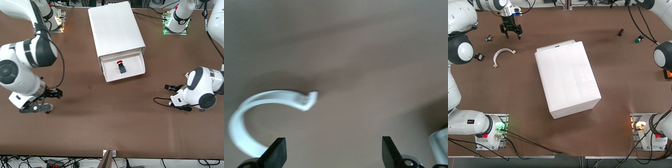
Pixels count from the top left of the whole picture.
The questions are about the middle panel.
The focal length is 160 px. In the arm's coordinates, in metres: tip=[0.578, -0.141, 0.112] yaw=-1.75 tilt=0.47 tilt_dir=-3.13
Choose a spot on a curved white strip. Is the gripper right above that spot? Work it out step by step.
Curved white strip: pixel (238, 123)
Where the gripper would land: (331, 78)
Offset right in the image ~ -0.167 m
Offset up in the image ~ -0.073 m
Image right, in the arm's axes = (cos(yaw), sin(yaw)) = (cos(-1.75), sin(-1.75)) = (-0.178, -0.984)
Image up, in the arm's axes = (-sin(yaw), cos(yaw)) = (0.984, -0.178)
Move = offset right * image right + offset up * image up = -0.167 * (-0.178, -0.984) + (-0.073) * (0.984, -0.178) = (-0.042, 0.177) m
New position = tip + move = (0.578, -0.141) + (-0.042, 0.177) = (0.536, 0.036) m
Distance to move = sqrt((-0.042)**2 + 0.177**2) = 0.182 m
Lined up (within 0.02 m)? 0.182 >= 0.02, so no
